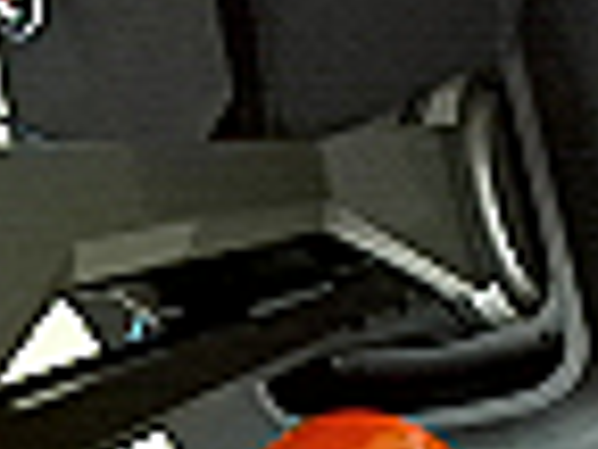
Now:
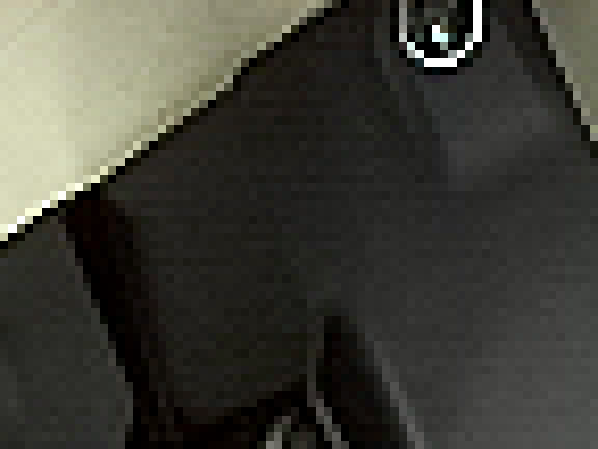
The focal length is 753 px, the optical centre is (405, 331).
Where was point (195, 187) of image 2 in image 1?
out of view
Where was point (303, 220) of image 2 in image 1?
out of view
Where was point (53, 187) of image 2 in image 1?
out of view
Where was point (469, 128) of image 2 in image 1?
out of view
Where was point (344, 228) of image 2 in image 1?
out of view
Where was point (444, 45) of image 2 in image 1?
out of view
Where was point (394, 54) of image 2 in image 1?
out of view
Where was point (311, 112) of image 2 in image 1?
out of view
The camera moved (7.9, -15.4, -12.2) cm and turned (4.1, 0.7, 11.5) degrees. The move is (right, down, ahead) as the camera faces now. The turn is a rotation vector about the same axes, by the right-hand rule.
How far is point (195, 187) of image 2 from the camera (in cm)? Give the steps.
Match in image 1: out of view, so can't triangulate
Estimated depth ≈ 61.7 cm
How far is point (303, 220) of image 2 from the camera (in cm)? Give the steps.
Match in image 1: out of view, so can't triangulate
Estimated depth ≈ 52.4 cm
